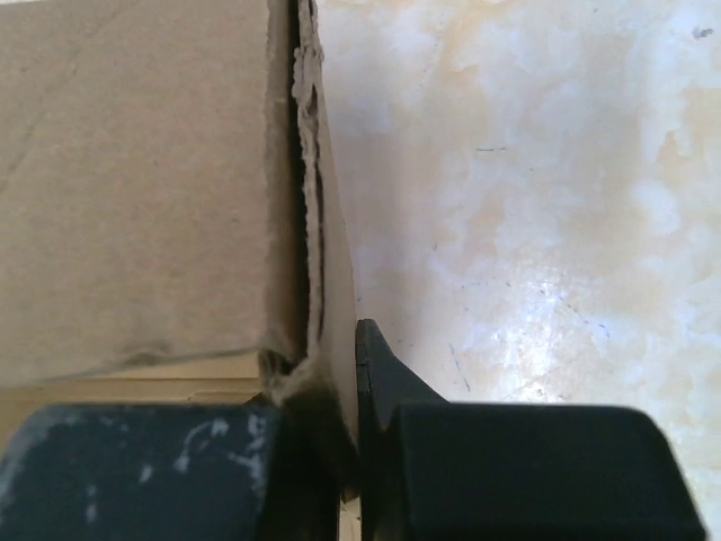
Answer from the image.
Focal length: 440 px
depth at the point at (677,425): 19.3cm
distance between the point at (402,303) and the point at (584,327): 8.1cm
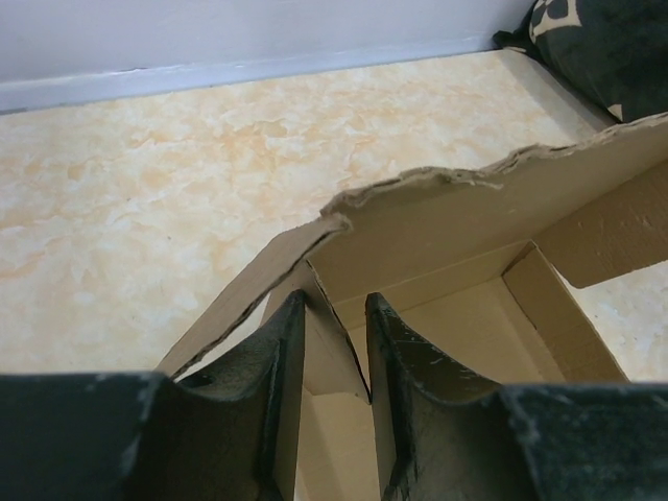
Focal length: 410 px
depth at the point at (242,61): 50.0cm
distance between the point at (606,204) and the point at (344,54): 39.6cm
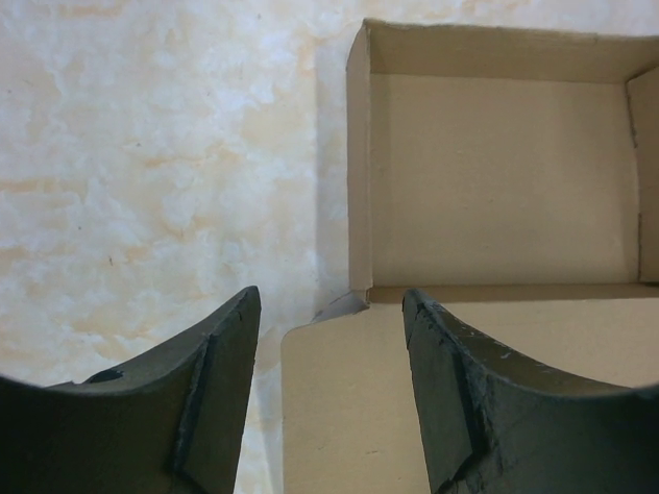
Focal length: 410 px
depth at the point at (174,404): 7.1cm
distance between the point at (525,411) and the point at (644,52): 37.8cm
